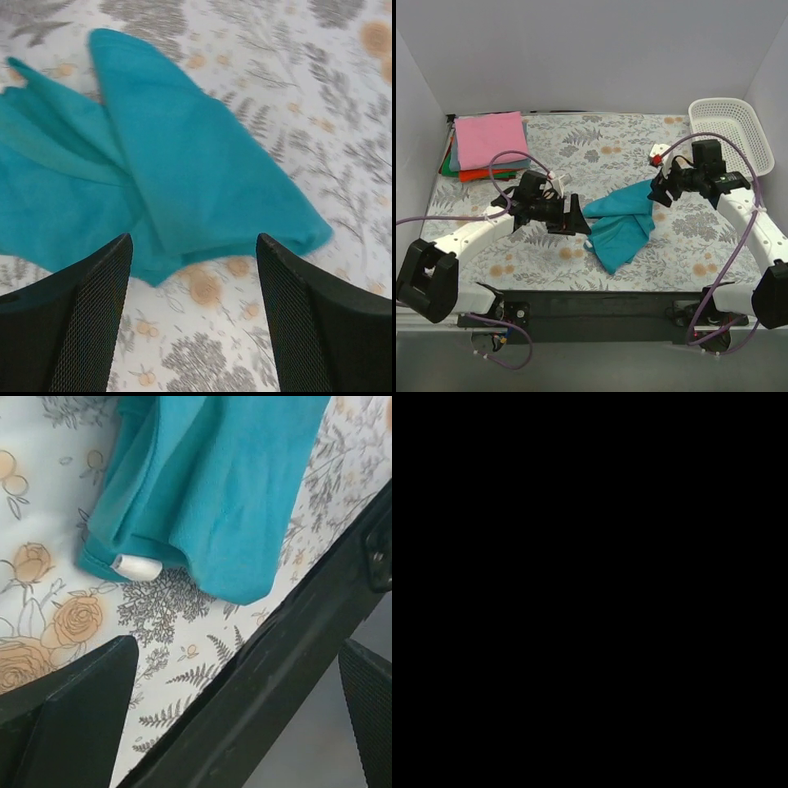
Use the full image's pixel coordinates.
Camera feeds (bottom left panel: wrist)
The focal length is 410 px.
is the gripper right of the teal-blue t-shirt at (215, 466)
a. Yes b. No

a

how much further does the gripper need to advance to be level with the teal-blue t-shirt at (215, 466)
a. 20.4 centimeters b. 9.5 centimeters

b

